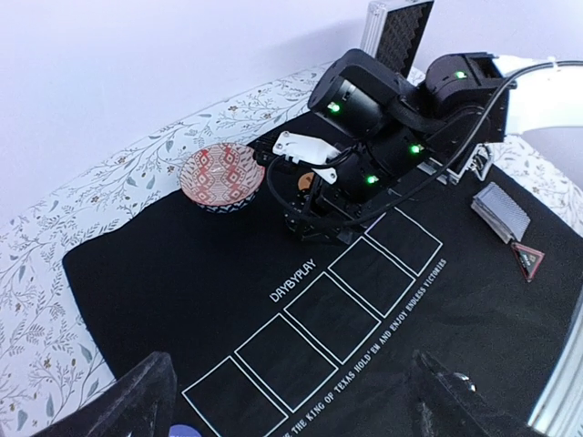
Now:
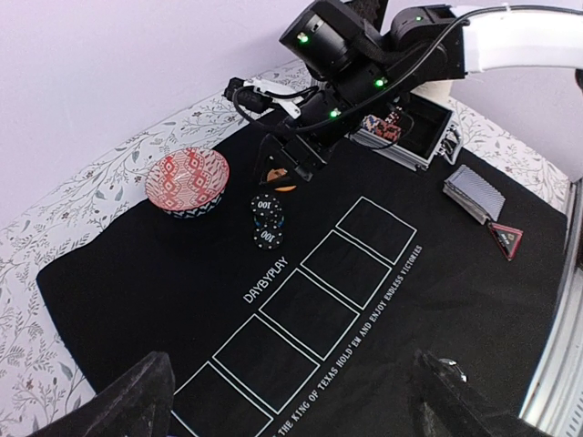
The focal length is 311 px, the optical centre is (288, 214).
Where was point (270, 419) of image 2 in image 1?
[285, 416]
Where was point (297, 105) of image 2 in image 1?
moved
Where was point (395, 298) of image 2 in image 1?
[416, 309]
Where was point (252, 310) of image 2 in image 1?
[277, 309]
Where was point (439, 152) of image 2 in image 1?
[470, 167]
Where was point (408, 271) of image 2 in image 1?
[431, 284]
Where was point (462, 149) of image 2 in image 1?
[492, 166]
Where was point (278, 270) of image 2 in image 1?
[305, 272]
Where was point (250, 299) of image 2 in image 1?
[276, 299]
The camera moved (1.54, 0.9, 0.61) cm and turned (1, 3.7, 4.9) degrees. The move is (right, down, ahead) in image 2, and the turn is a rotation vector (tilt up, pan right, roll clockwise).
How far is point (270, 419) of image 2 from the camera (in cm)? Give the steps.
Same point in image 1: (285, 416)
Lens distortion: too large to triangulate
Depth by eye ≈ 27.1 cm
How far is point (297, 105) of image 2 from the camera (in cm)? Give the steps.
Same point in image 1: it moved, so can't triangulate
Depth by eye ≈ 33.1 cm
